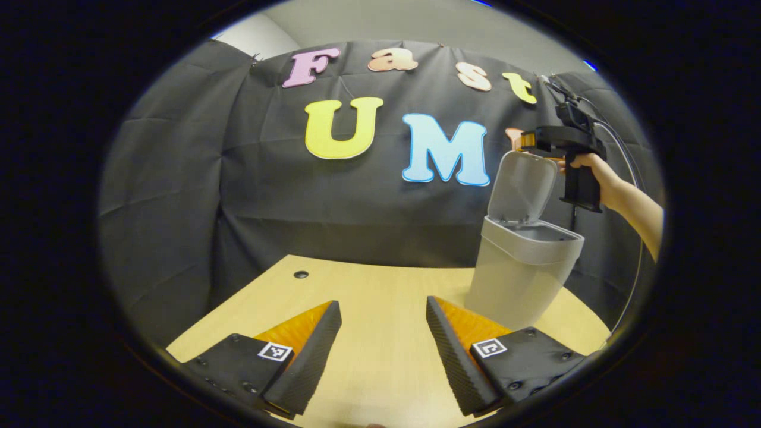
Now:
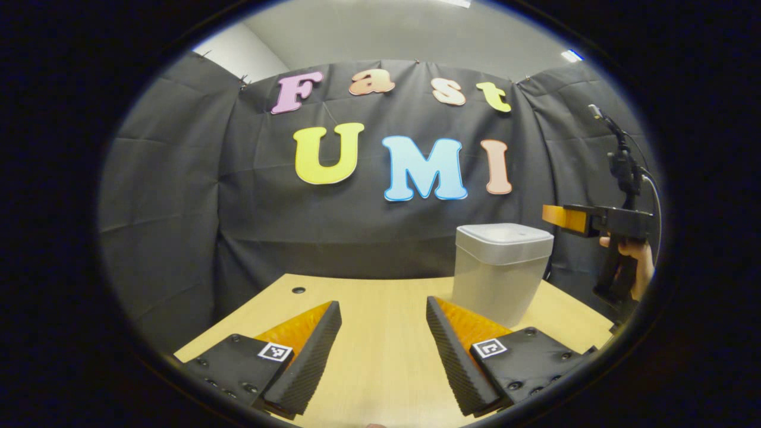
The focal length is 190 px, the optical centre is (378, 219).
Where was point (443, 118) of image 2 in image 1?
[468, 101]
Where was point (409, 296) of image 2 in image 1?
[421, 287]
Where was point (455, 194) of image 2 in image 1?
[478, 180]
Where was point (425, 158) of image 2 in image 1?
[449, 139]
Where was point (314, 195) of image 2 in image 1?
[325, 171]
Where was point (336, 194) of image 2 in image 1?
[349, 170]
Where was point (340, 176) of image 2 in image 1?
[355, 151]
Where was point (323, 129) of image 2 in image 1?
[338, 103]
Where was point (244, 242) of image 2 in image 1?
[245, 220]
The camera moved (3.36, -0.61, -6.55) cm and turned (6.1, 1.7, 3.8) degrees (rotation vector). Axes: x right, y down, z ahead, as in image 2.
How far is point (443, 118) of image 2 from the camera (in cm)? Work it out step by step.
Match in image 1: (468, 101)
Lens distortion: too large to triangulate
Depth: about 77.7 cm
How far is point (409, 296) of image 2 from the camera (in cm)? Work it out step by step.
Match in image 1: (421, 287)
Lens distortion: too large to triangulate
Depth: about 64.0 cm
